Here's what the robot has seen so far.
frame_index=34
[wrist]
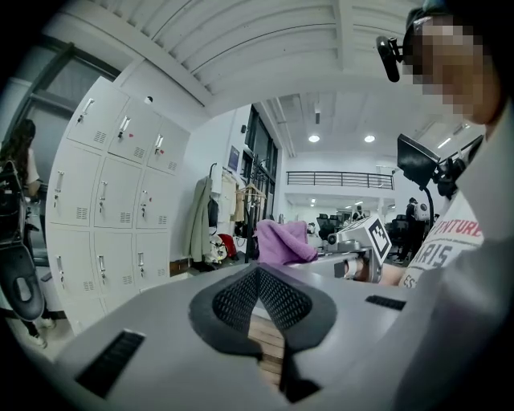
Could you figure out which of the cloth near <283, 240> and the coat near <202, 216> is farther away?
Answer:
the coat
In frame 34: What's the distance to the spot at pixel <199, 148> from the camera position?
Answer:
about 1.63 m
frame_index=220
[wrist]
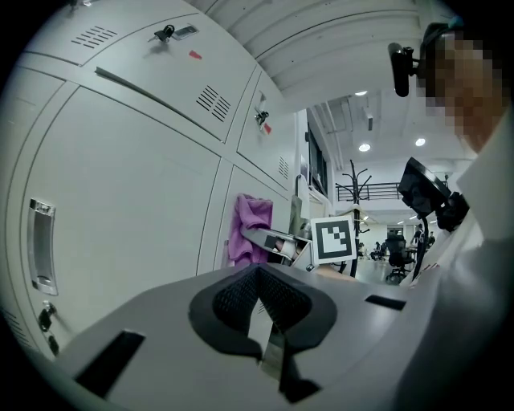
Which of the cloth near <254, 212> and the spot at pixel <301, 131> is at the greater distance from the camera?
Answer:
the spot at pixel <301, 131>
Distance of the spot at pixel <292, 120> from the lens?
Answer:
about 0.52 m
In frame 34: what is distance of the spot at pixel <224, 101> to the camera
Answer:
about 1.41 m
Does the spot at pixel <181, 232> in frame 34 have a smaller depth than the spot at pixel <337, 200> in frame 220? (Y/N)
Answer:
Y
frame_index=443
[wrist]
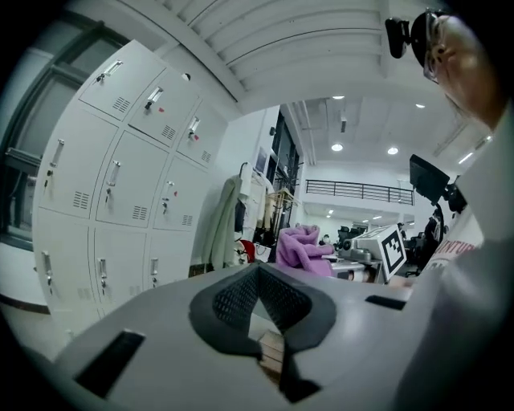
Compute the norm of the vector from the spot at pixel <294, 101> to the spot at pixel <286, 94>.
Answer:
about 0.15 m
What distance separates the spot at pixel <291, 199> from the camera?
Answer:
about 1.52 m
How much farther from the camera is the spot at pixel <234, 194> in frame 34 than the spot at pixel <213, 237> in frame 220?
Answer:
1.57 m
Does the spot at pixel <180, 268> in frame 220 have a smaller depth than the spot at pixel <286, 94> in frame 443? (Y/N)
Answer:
Y
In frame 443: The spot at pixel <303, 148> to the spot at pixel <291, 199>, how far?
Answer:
about 4.98 m
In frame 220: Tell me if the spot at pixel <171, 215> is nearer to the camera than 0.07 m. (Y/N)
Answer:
N
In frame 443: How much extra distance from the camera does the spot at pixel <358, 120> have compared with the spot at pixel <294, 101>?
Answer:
about 2.09 m
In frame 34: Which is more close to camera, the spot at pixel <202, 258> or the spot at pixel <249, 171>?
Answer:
the spot at pixel <202, 258>
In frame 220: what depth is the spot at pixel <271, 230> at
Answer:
about 0.21 m
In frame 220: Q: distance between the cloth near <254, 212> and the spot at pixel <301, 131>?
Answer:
about 2.30 m
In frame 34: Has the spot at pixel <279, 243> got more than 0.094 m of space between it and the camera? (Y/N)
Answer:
Y
